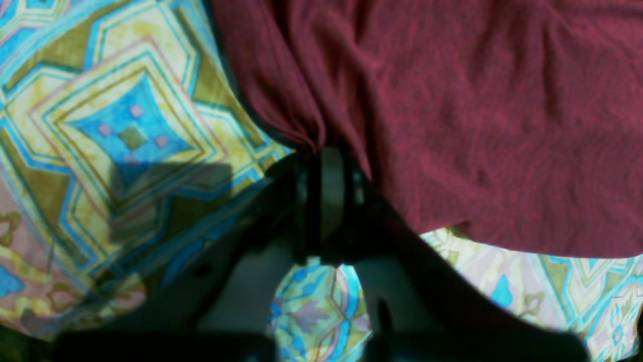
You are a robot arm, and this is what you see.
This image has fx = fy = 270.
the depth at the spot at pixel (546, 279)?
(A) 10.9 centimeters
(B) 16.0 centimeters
(B)

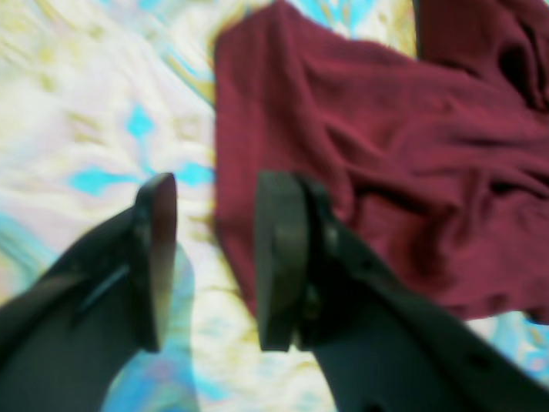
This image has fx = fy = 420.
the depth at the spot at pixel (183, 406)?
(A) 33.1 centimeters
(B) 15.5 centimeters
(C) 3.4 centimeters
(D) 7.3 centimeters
(B)

